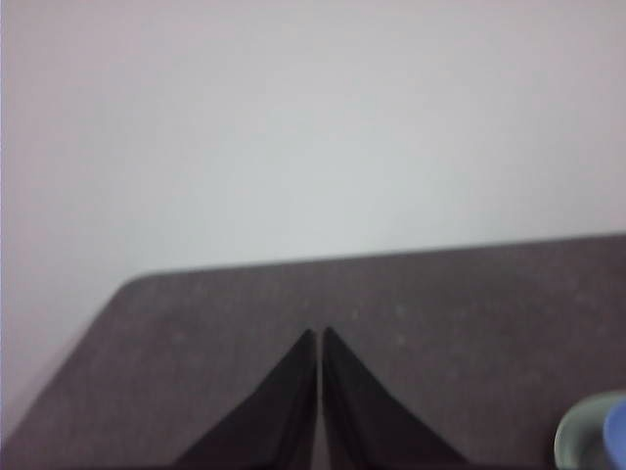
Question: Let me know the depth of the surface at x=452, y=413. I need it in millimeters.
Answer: 441 mm

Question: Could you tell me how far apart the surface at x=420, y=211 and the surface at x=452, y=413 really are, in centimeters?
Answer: 39.6 cm

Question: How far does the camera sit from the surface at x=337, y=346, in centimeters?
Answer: 10.6 cm

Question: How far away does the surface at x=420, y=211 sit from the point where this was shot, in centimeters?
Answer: 77.0 cm

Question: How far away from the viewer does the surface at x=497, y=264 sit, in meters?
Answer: 0.737 m

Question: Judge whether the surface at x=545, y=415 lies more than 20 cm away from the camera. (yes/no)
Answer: Yes

